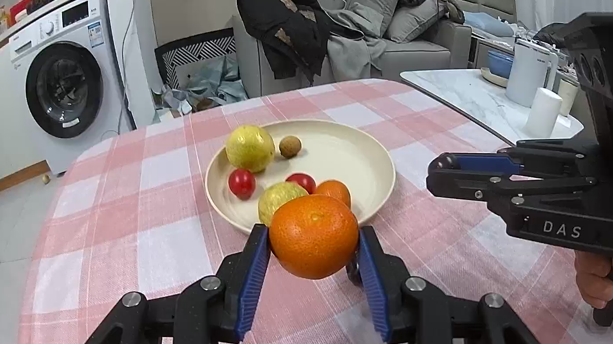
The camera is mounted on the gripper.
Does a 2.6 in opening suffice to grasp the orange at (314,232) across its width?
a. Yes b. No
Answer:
a.
